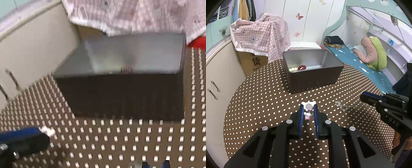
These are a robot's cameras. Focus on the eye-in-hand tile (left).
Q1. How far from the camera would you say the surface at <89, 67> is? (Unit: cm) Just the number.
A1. 21.0

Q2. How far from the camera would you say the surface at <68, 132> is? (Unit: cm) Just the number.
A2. 24.1

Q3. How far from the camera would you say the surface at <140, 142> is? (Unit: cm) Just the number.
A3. 19.4

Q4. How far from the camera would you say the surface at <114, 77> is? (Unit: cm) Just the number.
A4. 19.0

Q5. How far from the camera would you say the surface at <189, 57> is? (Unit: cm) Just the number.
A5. 29.4

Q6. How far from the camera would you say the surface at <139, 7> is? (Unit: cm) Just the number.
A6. 71.5

